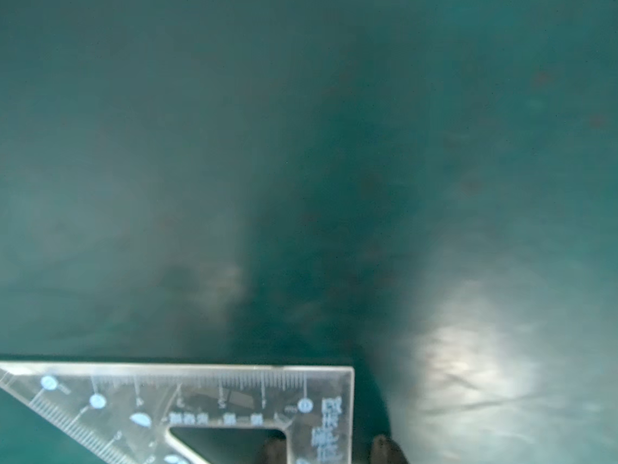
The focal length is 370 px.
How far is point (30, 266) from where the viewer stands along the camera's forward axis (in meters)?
0.083

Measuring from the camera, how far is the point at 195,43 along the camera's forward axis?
69 millimetres

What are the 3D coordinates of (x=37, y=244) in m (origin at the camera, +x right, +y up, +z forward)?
(-0.057, -0.003, 0.082)

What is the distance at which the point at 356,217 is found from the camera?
75 millimetres

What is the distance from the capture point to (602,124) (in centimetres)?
6.6

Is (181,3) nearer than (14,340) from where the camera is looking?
Yes

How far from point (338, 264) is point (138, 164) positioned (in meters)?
0.044

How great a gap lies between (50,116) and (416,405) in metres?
0.097

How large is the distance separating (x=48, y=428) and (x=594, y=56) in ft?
0.466

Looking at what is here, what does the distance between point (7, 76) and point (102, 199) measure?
0.025 meters

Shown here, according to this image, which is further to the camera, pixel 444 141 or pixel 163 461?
pixel 163 461

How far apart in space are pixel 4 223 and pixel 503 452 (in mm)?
125

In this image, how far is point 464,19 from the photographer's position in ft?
0.211

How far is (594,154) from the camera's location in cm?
6.8

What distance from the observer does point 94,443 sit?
0.094 metres

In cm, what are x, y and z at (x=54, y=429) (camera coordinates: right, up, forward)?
(-6.4, -4.7, 9.4)

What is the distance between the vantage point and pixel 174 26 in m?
0.069

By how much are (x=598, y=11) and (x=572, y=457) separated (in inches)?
3.70

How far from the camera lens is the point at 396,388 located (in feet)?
0.276

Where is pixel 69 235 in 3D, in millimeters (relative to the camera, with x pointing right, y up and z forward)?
(-50, -1, 81)
